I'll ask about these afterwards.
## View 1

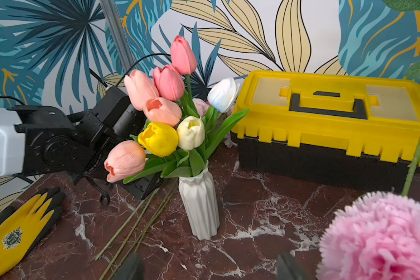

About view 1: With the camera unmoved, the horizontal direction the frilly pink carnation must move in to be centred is left.
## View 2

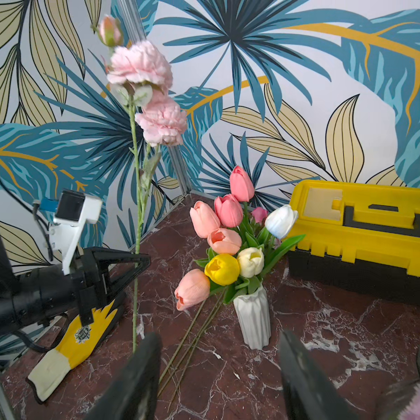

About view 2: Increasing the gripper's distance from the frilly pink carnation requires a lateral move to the right.
